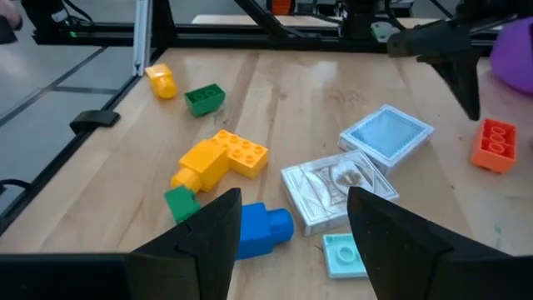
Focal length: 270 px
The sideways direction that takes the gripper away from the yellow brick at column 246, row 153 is right.
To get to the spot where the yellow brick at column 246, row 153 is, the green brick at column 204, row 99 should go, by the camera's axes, 6.2 centimeters to the right, 7.0 centimeters down and 7.4 centimeters back.
